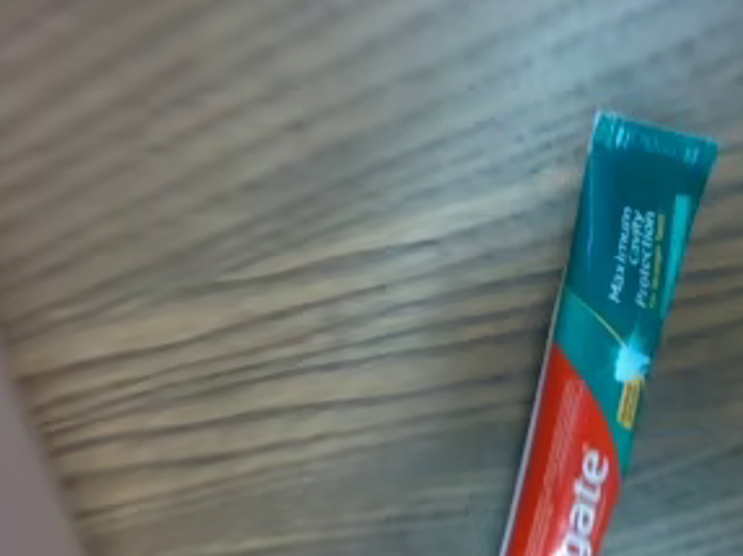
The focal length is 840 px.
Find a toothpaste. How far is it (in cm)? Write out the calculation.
Location: (651, 161)
Endpoints: (535, 410), (632, 436)
Size in the image = sqrt((632 - 535)^2 + (436 - 410)^2) = 100 px
True size: about 2.2 cm
Distance = focal length * true size / size in the image = 840 * 2.2 / 100 = 18.5 cm
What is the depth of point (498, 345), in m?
0.205
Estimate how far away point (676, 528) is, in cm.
20.9
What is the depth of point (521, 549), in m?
0.197
